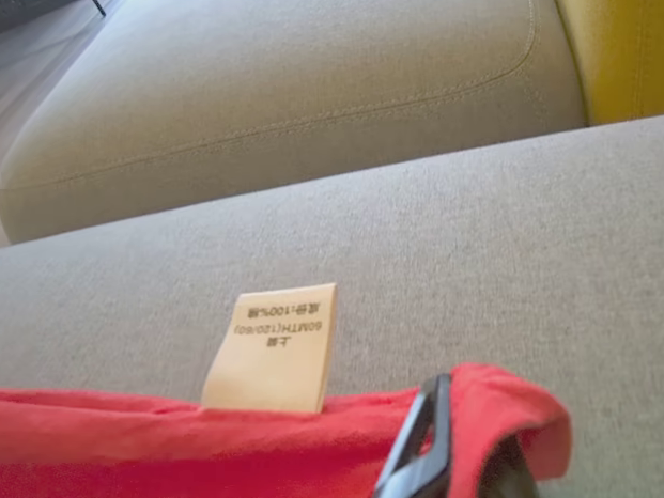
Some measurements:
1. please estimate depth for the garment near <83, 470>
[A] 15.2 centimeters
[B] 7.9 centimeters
[A]
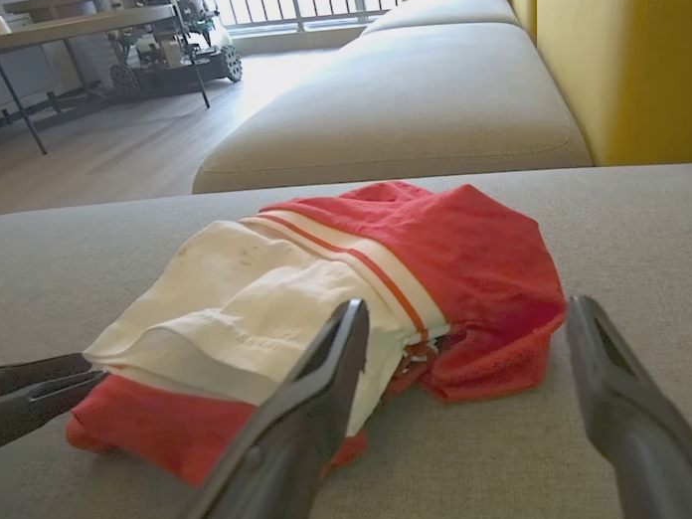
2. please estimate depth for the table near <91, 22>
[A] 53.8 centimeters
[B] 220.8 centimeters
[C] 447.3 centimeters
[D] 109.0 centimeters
[B]
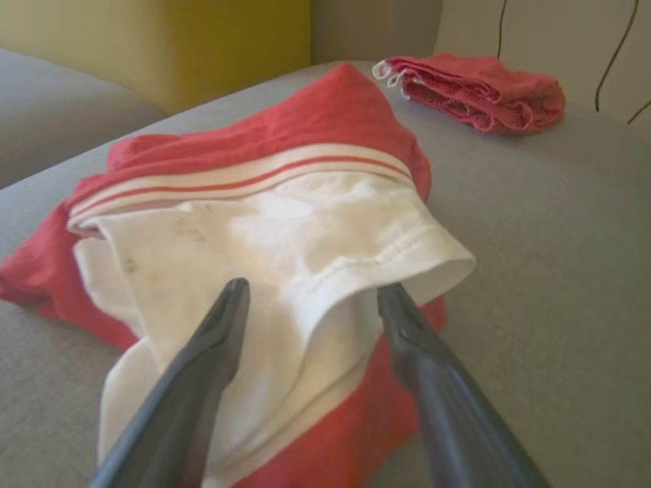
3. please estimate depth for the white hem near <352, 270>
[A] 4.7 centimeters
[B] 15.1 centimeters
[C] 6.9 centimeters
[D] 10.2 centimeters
[D]
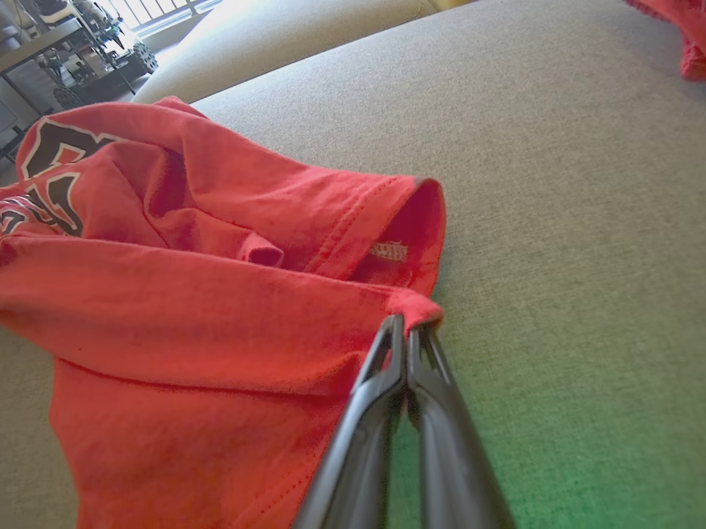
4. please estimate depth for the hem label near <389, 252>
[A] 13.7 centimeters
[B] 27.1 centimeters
[A]
